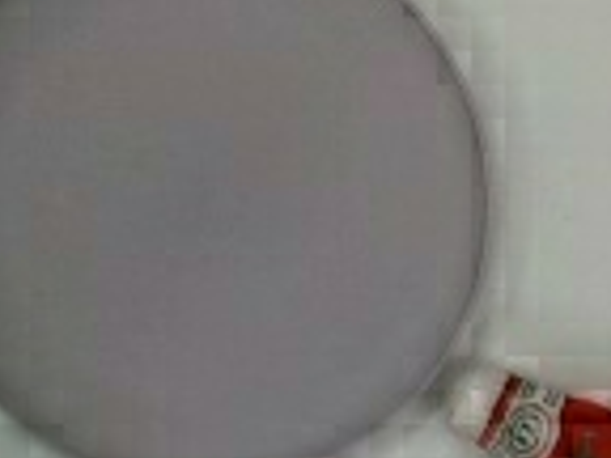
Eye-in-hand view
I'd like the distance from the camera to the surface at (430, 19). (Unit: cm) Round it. 58 centimetres
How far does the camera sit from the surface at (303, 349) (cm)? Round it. 58 centimetres
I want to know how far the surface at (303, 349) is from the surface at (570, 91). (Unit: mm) 164 millimetres
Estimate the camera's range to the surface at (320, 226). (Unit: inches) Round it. 23 inches
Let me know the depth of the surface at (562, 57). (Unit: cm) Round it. 57 centimetres
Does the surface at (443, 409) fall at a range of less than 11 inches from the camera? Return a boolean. False
